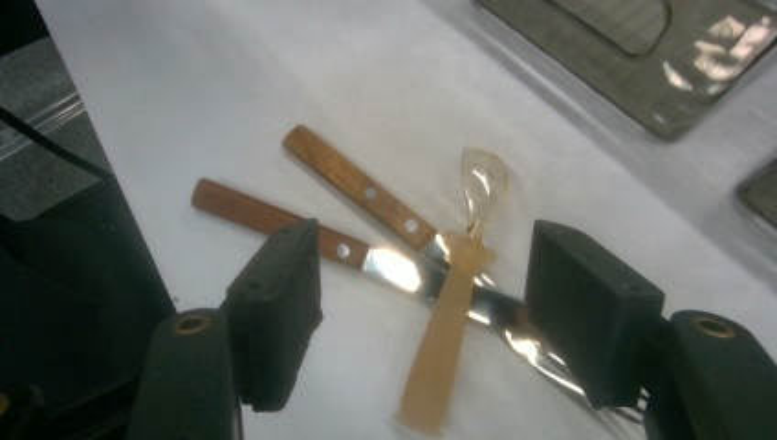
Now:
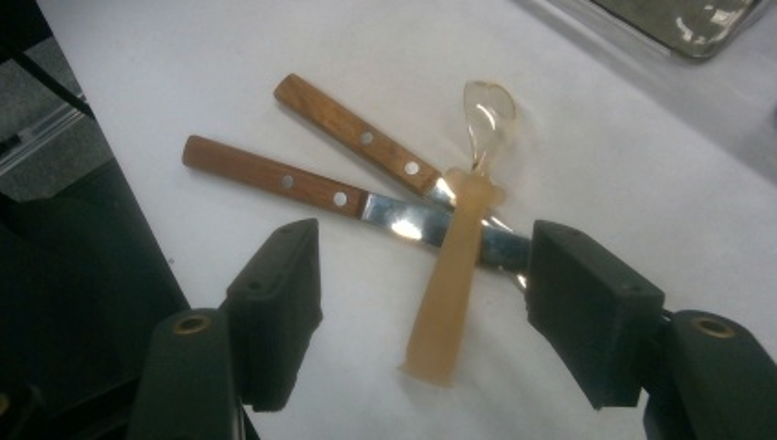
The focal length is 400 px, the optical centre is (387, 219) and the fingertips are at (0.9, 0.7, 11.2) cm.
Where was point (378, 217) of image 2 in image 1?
[378, 268]
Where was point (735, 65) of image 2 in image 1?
[700, 145]
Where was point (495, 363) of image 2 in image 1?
[482, 414]
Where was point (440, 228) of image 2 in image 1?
[436, 284]
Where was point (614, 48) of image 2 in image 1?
[596, 121]
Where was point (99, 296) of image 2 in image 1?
[97, 325]
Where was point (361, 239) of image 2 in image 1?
[361, 289]
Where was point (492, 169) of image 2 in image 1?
[484, 232]
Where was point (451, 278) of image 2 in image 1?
[445, 328]
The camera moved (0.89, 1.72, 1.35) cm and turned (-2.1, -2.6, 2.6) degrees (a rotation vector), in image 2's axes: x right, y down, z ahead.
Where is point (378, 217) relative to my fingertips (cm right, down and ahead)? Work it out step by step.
In image 1: (378, 268)
Lens distortion: small
With the camera's turn undone = (378, 268) rotated by (2.1, 2.6, -2.6) degrees = (398, 253)
Parallax in y = 253 − 217 = 36 px
Pixels from centre = 253 − 219 = 34 px
Depth = (focal length × move down − pixels from centre × move ahead) ÷ parallax = (400 × 1.72 − 34 × 1.35) ÷ 36 = (688 − 45.9) ÷ 36 = 642.1 ÷ 36 = 17.8 cm
Right of the camera = (x − centre x) × depth ÷ focal length = (378 − 387) × 17.8 ÷ 400 = -0.4 cm
Down from the camera = (y − centre y) × depth ÷ focal length = (217 − 219) × 17.8 ÷ 400 = -0.1 cm
From the fingertips = (right, down, depth) − fingertips = (-0.4, -0.1, 17.8) − (0.9, 0.7, 11.2) = (-1.3, -0.8, 6.6) cm
Between the fingers? no
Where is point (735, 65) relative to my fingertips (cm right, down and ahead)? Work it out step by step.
In image 1: (700, 145)
Lens distortion: small
With the camera's turn undone = (700, 145) rotated by (2.1, 2.6, -2.6) degrees = (729, 111)
Parallax in y = 111 − 65 = 46 px
Pixels from centre = 111 − 219 = -108 px
Depth = (focal length × move down − pixels from centre × move ahead) ÷ parallax = (400 × 1.72 − (-108) × 1.35) ÷ 46 = (688 − (-145.8)) ÷ 46 = 833.8 ÷ 46 = 18.1 cm
Right of the camera ≈ 15.9 cm
Down from the camera ≈ -7.1 cm
From the fingertips = (right, down, depth) − fingertips = (15.9, -7.1, 18.1) − (0.9, 0.7, 11.2) = (15.0, -7.8, 6.9) cm
Between the fingers? no
